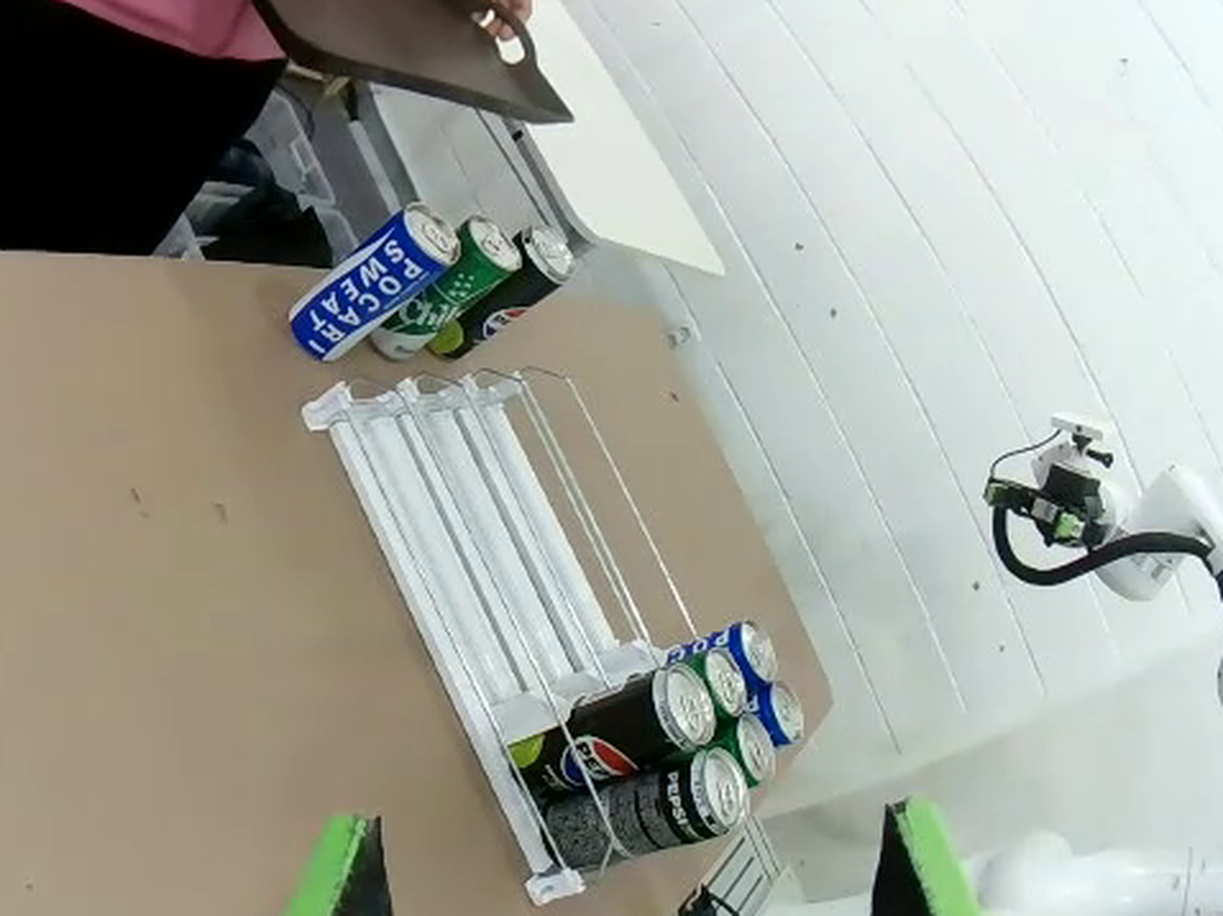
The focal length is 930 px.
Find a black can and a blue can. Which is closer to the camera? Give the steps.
Black can: pixel (543, 254), depth ≈ 71.0 cm
Blue can: pixel (413, 246), depth ≈ 59.9 cm
Depths: 59.9 < 71.0
Closer to the camera: blue can
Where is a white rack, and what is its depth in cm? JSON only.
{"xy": [510, 617], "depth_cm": 69.8}
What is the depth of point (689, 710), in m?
0.56
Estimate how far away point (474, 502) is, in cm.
72.3
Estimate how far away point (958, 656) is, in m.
1.89
